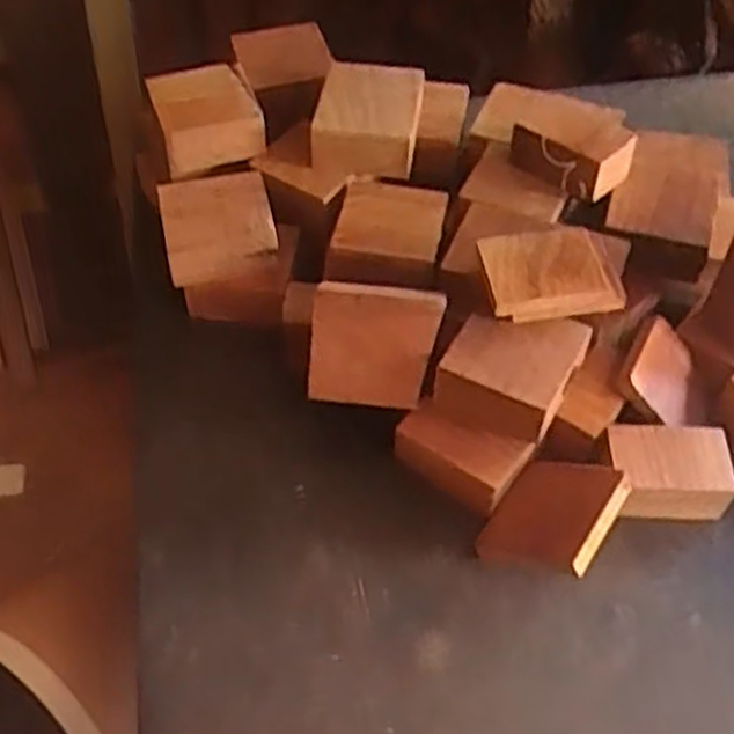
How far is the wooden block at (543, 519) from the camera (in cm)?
42.2
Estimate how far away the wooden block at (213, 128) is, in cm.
53.0
